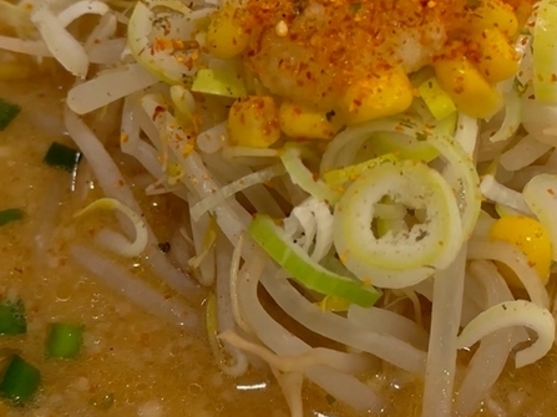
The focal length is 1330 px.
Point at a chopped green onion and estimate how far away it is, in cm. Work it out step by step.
Position in the image: (308, 267)
Edges: (248, 227), (369, 304)
Apparent size = sqrt((369 - 248)^2 + (304 - 227)^2) = 143 px
Actual size ≈ 3.2 cm
Depth = focal length * actual size / apparent size = 1330 * 3.2 / 143 = 29.8 cm
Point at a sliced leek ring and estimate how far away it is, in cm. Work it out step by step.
Position in the image: (399, 237)
Edges: (344, 265), (449, 184)
Apparent size = sqrt((449 - 344)^2 + (265 - 184)^2) = 133 px
Actual size ≈ 2.9 cm
Depth = focal length * actual size / apparent size = 1330 * 2.9 / 133 = 29.0 cm
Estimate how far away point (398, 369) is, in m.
0.310
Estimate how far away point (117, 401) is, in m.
0.305
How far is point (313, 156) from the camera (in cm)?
31.0
